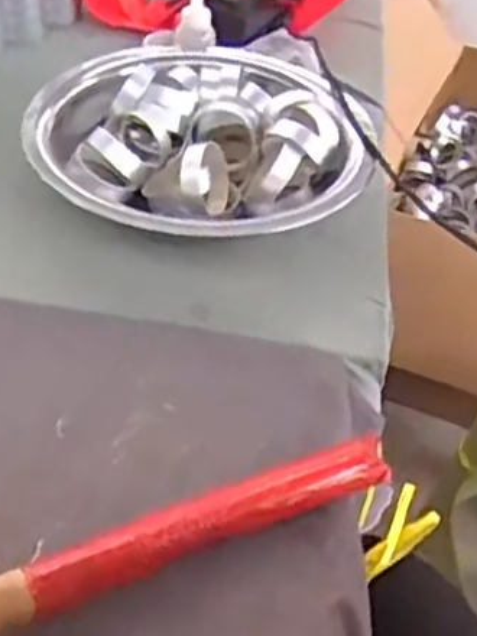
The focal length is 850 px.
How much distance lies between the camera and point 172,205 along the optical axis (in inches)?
28.97

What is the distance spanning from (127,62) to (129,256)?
192 millimetres

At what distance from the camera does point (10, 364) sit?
59.6 centimetres

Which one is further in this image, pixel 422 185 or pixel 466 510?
pixel 422 185

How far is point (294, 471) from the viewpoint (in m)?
0.54

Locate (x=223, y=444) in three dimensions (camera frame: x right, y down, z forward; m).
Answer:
(-0.011, 0.086, 0.593)

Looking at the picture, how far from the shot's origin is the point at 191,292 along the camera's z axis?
2.449 feet

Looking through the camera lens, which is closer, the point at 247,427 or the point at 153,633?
the point at 153,633

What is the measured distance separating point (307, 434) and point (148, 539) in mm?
166

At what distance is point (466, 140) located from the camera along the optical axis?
1594 millimetres

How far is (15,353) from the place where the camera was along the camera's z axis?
0.60 meters

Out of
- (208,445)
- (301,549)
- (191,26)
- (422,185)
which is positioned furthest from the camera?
(422,185)

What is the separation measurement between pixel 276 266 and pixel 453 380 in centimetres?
61.1

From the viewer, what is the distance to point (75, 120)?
31.26 inches

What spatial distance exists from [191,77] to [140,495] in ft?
1.32

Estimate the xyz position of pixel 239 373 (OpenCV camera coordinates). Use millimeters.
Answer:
(0, 40, 624)

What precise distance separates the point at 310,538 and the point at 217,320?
0.26 m

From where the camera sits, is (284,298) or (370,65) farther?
(370,65)

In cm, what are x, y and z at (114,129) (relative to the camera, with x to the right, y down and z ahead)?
(-11.6, -17.7, 78.4)

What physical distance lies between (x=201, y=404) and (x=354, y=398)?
4.74 inches

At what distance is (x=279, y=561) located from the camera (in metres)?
0.52

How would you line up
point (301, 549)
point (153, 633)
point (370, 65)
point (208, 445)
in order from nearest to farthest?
point (153, 633) < point (301, 549) < point (208, 445) < point (370, 65)

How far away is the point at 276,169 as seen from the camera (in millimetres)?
726
